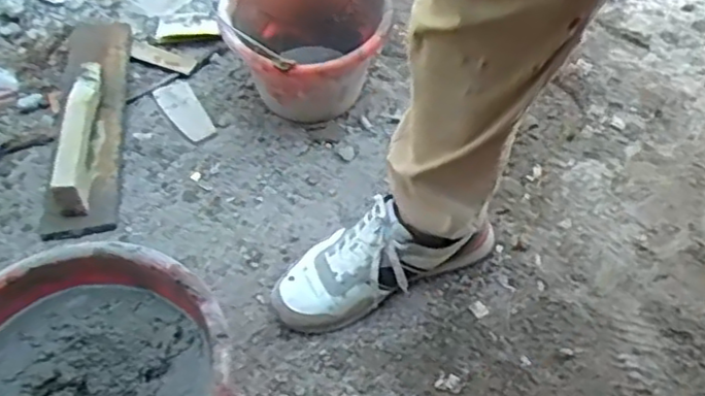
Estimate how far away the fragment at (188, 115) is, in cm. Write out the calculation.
Endpoints: (166, 85), (201, 141)
True size ≈ 10.4 cm
Apparent size = sqrt((201 - 166)^2 + (141 - 85)^2) = 66 px
Focal length ≈ 720 px
Depth = focal length * true size / apparent size = 720 * 10.4 / 66 = 113.5 cm
